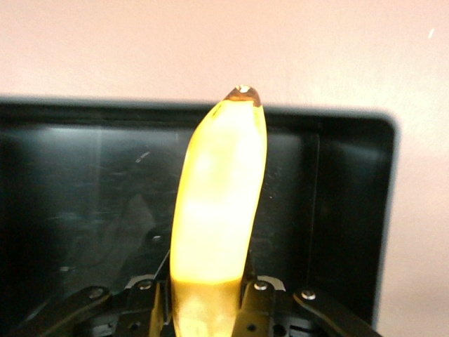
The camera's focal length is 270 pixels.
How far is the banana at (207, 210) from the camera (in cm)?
11.5
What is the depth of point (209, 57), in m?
0.24
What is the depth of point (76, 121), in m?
0.24
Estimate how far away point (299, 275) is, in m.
0.27
